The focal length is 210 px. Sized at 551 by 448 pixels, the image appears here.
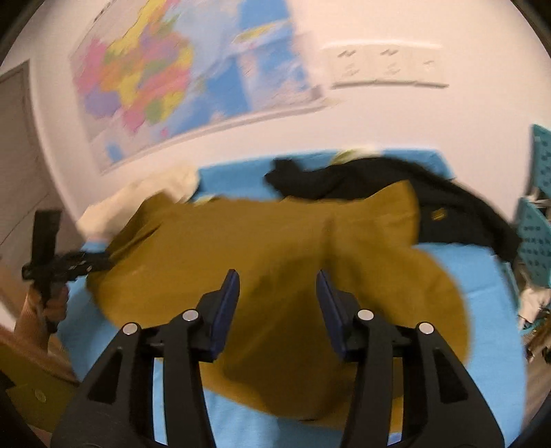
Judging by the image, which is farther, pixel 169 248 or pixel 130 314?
pixel 169 248

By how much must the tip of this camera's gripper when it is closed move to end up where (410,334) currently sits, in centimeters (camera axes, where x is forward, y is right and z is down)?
(-6.4, 5.4, 0.7)

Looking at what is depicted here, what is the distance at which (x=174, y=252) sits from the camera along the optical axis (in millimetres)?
252

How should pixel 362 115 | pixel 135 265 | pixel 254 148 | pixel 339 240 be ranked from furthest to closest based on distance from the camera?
pixel 254 148 → pixel 362 115 → pixel 135 265 → pixel 339 240

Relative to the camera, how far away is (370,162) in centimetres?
30.4

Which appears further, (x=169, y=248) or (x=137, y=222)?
(x=137, y=222)

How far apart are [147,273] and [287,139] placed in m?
0.350

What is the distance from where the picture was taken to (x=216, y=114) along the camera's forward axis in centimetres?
42.7

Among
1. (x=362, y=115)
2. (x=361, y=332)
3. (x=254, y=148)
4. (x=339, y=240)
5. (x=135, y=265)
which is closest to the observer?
(x=361, y=332)

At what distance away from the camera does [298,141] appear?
1.311 feet

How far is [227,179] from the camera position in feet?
1.646

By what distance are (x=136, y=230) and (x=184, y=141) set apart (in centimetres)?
27.6

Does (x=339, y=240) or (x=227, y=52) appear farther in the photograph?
(x=227, y=52)

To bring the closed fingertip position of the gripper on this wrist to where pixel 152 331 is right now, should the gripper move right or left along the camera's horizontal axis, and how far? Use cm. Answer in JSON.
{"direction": "left", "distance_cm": 5.2}

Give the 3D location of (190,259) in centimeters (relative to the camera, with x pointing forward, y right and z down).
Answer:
(23.4, -10.1, 3.9)

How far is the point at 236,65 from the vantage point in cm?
35.4

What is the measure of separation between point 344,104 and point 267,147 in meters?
0.184

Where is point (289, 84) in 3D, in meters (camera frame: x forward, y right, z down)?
(0.349, 0.026, -0.280)

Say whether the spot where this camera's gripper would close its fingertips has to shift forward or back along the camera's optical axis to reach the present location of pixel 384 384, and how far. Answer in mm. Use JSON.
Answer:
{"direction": "back", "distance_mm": 88}

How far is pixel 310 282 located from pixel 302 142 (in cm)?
31.4

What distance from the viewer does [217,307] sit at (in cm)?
8.4

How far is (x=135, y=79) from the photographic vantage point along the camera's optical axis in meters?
0.414

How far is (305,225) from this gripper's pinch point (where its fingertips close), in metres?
0.101

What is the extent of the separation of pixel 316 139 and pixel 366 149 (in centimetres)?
9.8

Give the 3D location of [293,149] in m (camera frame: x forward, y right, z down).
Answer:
(0.411, 0.036, -0.158)

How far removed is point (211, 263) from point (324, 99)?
34.6 cm

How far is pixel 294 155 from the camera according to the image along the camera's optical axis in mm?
417
